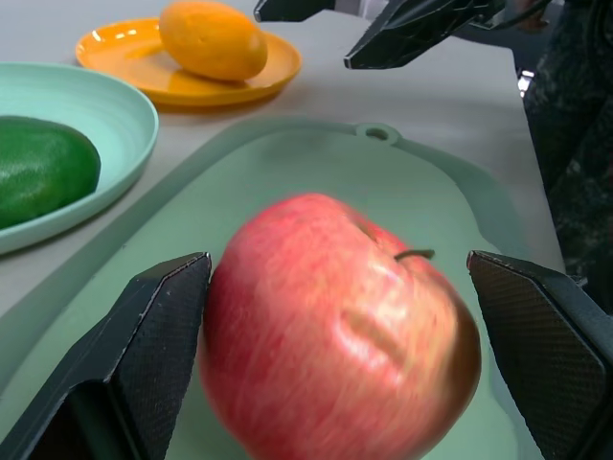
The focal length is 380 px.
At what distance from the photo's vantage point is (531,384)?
2.93 inches

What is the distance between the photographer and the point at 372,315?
0.249ft

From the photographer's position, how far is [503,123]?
0.352m

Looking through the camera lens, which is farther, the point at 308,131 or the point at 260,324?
the point at 308,131

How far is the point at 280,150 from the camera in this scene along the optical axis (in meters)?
0.265

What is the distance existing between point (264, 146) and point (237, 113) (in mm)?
56

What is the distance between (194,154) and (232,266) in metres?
0.180

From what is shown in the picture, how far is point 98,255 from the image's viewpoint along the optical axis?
7.02 inches

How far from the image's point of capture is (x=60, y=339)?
14.4 cm

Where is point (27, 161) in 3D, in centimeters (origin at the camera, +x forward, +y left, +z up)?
(17.0, 12.8, 3.2)

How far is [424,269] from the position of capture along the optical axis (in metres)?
0.095

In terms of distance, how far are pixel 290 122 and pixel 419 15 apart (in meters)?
0.160

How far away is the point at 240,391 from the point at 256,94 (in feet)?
0.891

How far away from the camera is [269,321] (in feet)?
0.255

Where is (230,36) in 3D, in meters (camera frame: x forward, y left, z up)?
(0.302, 0.061, 0.158)

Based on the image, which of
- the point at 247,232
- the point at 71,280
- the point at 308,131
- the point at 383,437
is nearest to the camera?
the point at 383,437

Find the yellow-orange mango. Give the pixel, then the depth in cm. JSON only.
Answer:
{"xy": [214, 38], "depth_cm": 30.2}
